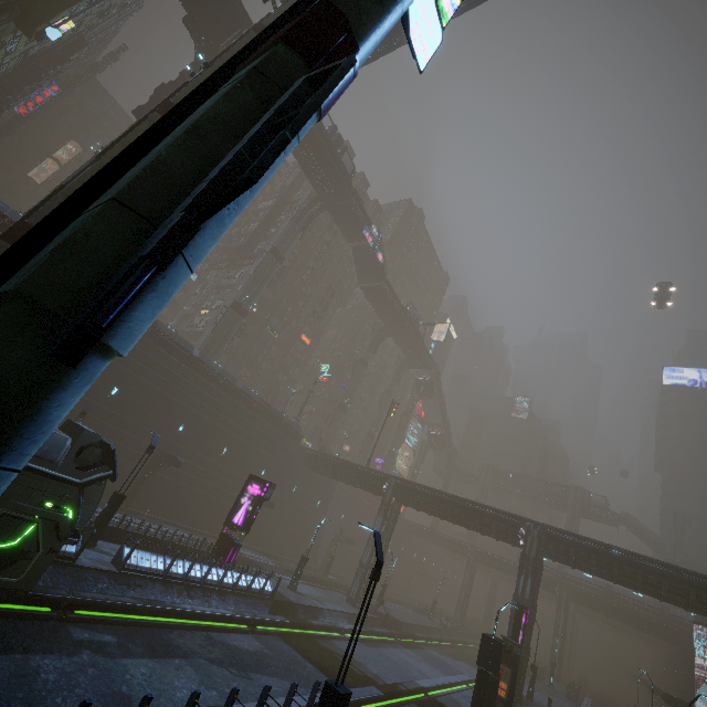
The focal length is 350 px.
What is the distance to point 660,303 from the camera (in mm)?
46656

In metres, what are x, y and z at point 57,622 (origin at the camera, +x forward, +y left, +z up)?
(12.10, 10.12, -9.21)

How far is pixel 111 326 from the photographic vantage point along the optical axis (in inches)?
90.8

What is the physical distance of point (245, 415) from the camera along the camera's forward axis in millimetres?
37438

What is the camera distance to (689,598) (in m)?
22.9

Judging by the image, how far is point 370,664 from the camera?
910 inches

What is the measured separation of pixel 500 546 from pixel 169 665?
84.3 m

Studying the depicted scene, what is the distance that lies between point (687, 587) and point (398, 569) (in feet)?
170

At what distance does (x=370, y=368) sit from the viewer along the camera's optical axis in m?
75.1

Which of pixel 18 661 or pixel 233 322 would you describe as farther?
pixel 233 322

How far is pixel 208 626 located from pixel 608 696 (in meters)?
82.9

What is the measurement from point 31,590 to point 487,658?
20.6 meters

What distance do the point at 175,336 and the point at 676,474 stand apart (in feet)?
317

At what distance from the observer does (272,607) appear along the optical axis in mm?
22375

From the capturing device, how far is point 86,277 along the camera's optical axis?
2363mm

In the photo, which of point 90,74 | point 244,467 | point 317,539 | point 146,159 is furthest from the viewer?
point 90,74

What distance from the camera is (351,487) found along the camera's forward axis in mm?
53281

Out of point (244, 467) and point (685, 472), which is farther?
point (685, 472)

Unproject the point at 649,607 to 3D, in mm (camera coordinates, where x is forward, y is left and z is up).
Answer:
(47000, -39289, -33708)

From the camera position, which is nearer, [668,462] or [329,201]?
[329,201]

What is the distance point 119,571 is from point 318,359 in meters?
53.2

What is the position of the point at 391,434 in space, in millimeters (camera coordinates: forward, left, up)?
(79875, -8612, -18346)

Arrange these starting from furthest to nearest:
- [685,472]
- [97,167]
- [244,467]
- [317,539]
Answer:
[685,472]
[317,539]
[244,467]
[97,167]
